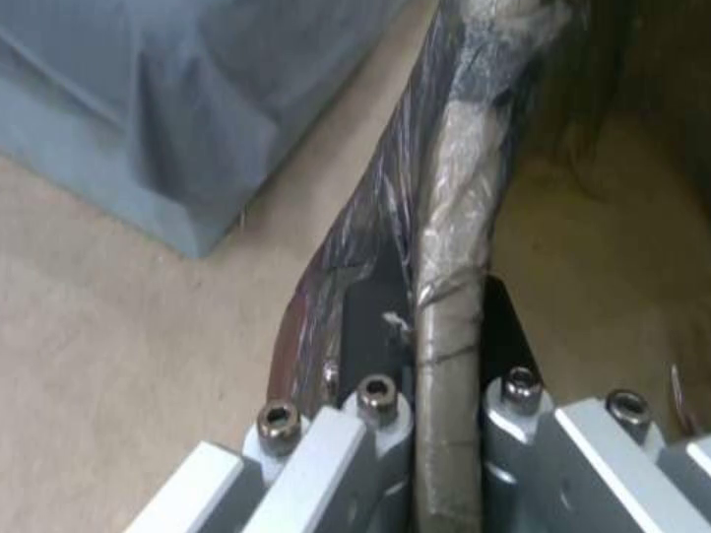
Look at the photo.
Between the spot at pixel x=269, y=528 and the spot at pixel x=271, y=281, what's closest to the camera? spot at pixel x=269, y=528
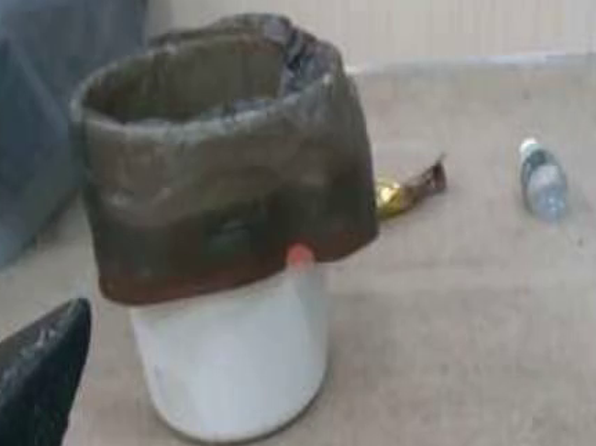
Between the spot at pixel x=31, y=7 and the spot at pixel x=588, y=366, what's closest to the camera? spot at pixel x=588, y=366
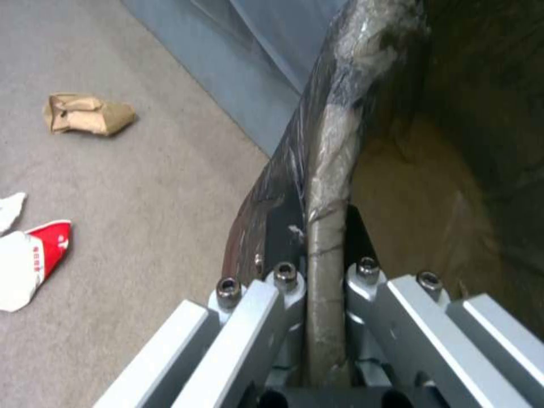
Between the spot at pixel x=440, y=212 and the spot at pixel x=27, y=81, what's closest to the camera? spot at pixel x=440, y=212
